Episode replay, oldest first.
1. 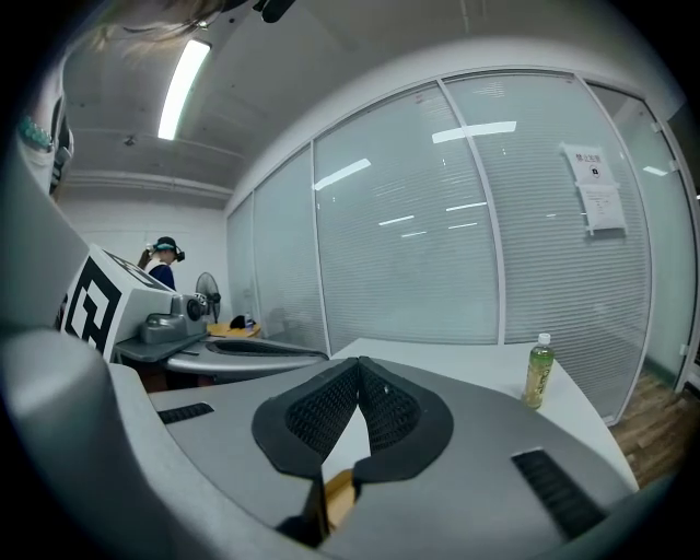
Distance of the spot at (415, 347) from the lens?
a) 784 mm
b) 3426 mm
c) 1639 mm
a)
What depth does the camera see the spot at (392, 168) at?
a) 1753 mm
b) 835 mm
b)
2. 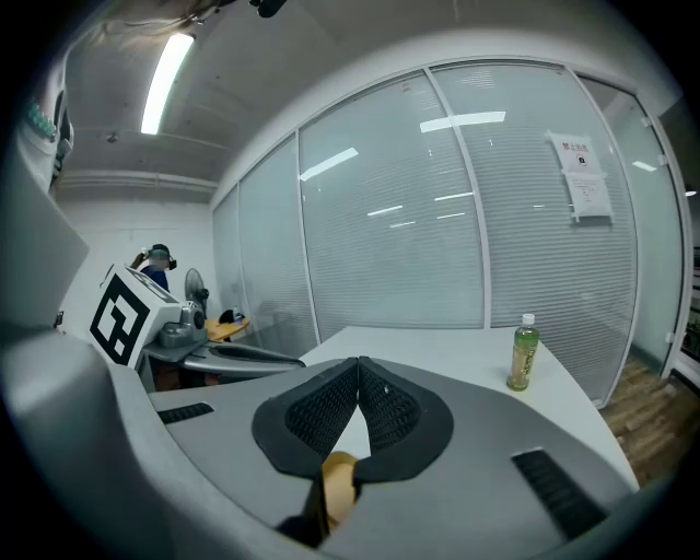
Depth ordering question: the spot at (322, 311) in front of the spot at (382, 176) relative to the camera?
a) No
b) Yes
a)
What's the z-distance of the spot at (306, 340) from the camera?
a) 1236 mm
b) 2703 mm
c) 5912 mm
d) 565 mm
a)
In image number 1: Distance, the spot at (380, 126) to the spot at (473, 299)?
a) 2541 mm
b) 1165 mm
b)
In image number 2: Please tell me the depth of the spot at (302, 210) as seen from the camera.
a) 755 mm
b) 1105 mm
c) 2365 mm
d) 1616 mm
b)
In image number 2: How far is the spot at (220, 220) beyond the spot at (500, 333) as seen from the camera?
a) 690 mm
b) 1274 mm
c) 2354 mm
b)
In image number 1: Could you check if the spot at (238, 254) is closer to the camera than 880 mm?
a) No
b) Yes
a)
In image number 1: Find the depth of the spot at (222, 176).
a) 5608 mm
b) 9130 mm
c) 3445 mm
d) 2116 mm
d)
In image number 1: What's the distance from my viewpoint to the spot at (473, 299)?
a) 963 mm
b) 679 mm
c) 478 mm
b)
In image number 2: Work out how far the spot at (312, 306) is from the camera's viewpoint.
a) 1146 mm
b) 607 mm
a)
